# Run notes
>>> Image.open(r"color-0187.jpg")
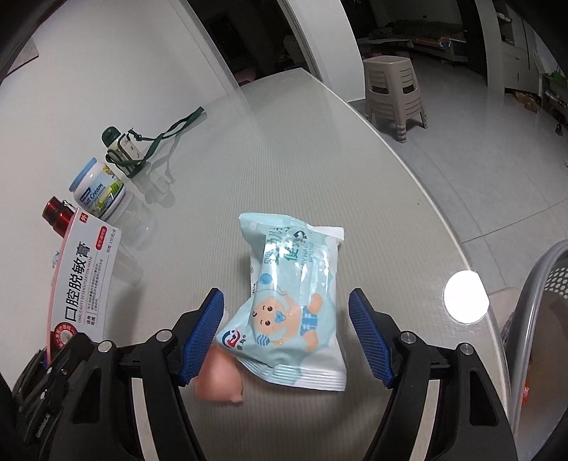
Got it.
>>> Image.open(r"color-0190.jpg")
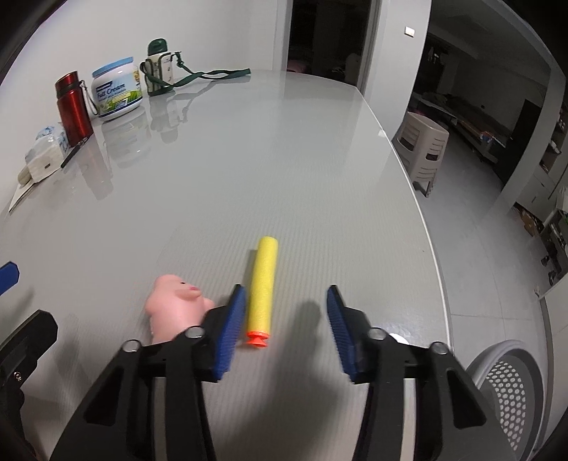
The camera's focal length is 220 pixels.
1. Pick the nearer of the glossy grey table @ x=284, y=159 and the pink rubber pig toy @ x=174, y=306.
Closer: the pink rubber pig toy
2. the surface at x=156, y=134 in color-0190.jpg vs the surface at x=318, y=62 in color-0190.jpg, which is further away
The surface at x=318, y=62 in color-0190.jpg, it's more distant.
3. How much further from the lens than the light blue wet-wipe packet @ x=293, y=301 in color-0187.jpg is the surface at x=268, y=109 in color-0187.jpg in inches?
The surface at x=268, y=109 in color-0187.jpg sits 12 inches further back.
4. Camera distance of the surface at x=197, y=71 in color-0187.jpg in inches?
I'd estimate 54 inches.
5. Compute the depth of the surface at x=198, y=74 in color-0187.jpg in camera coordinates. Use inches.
That's 55 inches.
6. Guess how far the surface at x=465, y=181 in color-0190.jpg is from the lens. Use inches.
It's about 73 inches away.
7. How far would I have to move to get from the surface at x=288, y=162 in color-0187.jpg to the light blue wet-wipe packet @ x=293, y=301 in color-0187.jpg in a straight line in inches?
I'd say 7 inches.
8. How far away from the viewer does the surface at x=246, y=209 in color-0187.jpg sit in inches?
That's 9 inches.
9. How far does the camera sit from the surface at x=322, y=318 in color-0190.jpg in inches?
The camera is 5 inches from the surface at x=322, y=318 in color-0190.jpg.
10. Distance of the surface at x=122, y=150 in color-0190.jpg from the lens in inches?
Depth: 10 inches.
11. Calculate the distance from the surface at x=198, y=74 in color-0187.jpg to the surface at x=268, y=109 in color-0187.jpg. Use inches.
I'd say 68 inches.
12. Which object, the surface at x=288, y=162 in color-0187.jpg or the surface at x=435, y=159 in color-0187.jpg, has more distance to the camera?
The surface at x=435, y=159 in color-0187.jpg, it's more distant.
